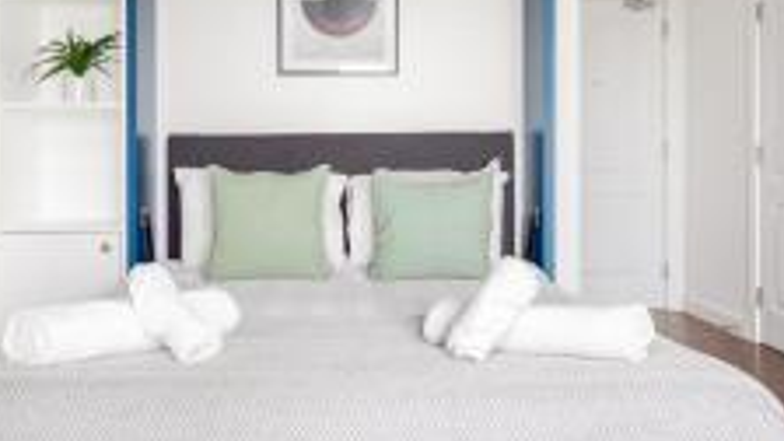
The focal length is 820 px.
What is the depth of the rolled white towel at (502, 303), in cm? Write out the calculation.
Edge pixels: (530, 262), (456, 356)
Physical span: about 26.9 cm
Span in pixels = sqrt((530 - 456)^2 + (356 - 262)^2) = 120 px
Depth = focal length * physical span / span in pixels = 820 * 26.9 / 120 = 183.8 cm
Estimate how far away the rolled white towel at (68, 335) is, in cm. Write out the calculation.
Edge pixels: (0, 349), (148, 332)
Physical span: about 32.4 cm
Span in pixels = sqrt((148 - 0)^2 + (349 - 332)^2) = 149 px
Depth = focal length * physical span / span in pixels = 820 * 32.4 / 149 = 178.3 cm
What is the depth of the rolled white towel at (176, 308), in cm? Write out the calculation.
Edge pixels: (131, 269), (208, 359)
Physical span: about 26.6 cm
Span in pixels = sqrt((208 - 131)^2 + (359 - 269)^2) = 118 px
Depth = focal length * physical span / span in pixels = 820 * 26.6 / 118 = 184.8 cm
